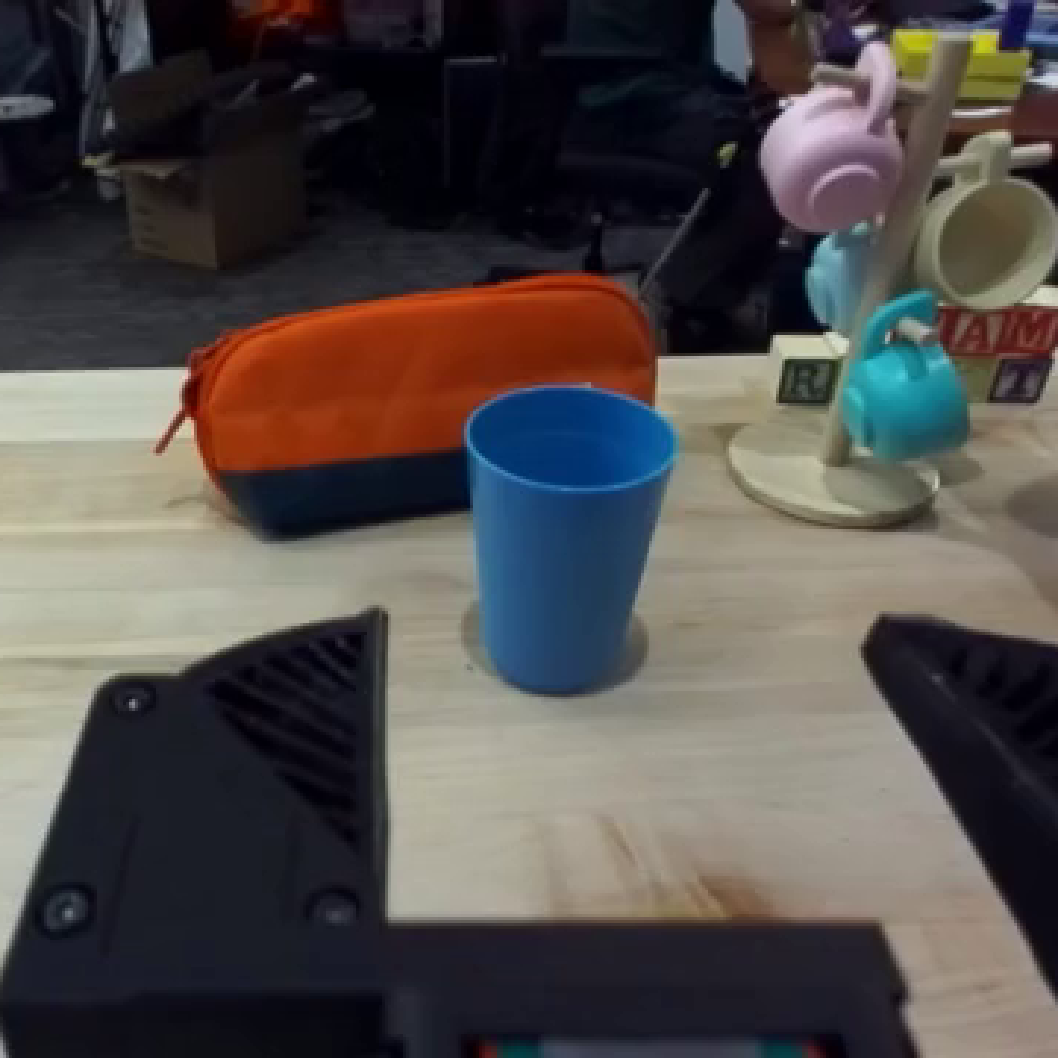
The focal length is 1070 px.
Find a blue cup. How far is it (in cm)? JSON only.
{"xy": [568, 442], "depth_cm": 42.0}
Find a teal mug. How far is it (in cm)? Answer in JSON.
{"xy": [903, 401], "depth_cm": 46.6}
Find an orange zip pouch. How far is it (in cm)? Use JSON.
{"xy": [333, 395], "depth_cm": 48.8}
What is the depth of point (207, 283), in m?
2.609
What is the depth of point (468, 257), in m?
2.725
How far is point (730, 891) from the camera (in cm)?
32.9
